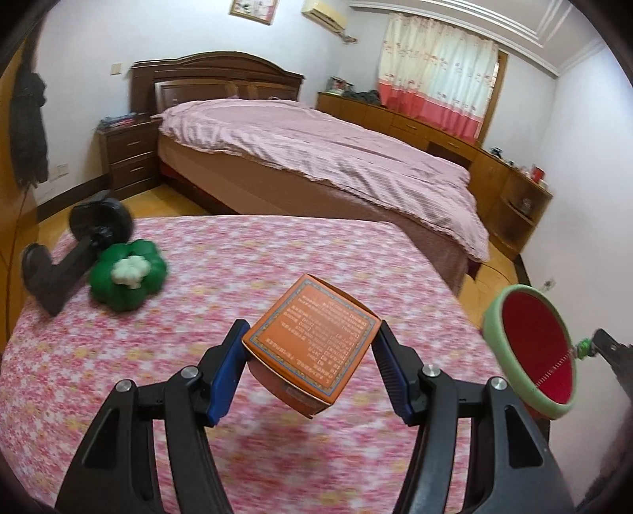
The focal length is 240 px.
### What's nearer the camera in this picture, the point at <276, 59> or the point at <260, 112>?
The point at <260, 112>.

### i need the depth for the point at <407, 311>
25.5 centimeters.

### What's the depth of the point at <259, 391> in this frame?
16.0 centimeters.

### Report the point-to-point distance between the point at <315, 289> and the point at <259, 391>.
10.6 centimeters.

### i need the depth for the point at <146, 141>
119.5 centimeters.

